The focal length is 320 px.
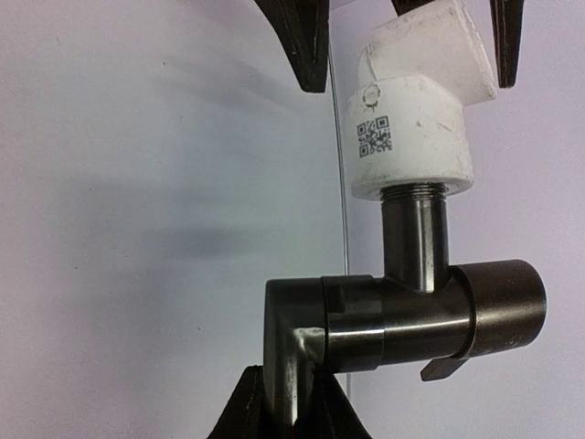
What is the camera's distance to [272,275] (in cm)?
39.9

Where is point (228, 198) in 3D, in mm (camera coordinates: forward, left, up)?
(351, 64, 24)

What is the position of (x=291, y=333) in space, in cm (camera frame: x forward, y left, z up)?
(7.1, -0.1, -2.7)

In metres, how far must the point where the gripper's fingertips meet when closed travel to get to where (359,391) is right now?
0.601

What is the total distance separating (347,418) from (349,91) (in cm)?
65.2

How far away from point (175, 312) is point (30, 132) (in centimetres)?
20.8

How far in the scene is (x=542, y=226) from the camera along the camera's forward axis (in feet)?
1.283

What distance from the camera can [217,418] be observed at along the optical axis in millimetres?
299

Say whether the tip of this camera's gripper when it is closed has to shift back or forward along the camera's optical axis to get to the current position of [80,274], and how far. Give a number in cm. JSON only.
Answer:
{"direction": "forward", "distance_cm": 12.0}

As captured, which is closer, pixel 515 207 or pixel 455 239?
pixel 515 207

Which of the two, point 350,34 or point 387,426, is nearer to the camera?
point 387,426

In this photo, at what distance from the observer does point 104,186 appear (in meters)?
0.238

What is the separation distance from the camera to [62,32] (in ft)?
0.657

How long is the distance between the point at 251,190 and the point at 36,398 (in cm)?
31.9

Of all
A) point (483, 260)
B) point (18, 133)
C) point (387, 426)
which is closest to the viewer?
point (18, 133)

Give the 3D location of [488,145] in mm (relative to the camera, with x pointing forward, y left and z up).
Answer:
(449, -343, 126)

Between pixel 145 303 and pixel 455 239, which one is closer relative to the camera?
pixel 145 303

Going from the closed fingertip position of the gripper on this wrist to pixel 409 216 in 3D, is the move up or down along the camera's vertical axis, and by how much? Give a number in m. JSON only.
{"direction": "up", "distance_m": 0.052}

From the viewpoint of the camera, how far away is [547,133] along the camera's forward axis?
1.251ft

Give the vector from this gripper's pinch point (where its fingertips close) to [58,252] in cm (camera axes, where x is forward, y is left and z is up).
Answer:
(10.7, 17.9, 2.6)

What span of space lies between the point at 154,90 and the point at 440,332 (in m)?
0.316

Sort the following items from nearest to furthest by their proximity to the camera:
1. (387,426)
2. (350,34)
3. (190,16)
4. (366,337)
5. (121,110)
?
(366,337) → (121,110) → (190,16) → (387,426) → (350,34)

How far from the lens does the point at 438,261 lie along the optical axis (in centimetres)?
7.7

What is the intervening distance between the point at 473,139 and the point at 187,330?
0.519 metres

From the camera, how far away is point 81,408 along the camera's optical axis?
191 mm

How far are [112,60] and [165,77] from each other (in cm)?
6.3

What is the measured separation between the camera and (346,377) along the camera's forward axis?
57.5 cm
